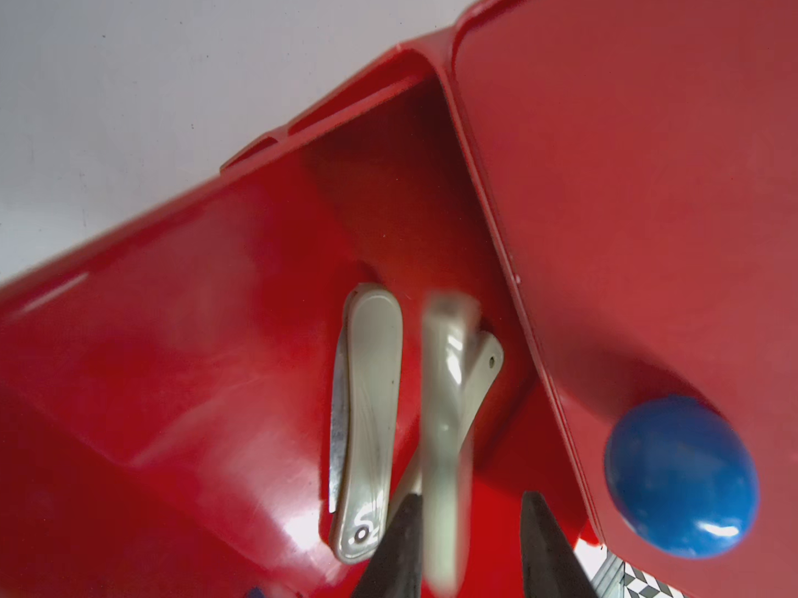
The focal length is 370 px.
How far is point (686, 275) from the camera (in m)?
0.069
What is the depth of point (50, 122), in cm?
13.5
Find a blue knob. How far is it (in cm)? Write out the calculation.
Position in the image: (681, 479)
Edge pixels: (623, 517), (741, 440)
Apparent span = √((741 − 623)² + (517 − 440)²) = 141 px
Physical span ≈ 3.0 cm
Depth = focal length × physical span ÷ apparent span = 370 × 3.0 ÷ 141 = 7.9 cm
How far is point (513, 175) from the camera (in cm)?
7.6
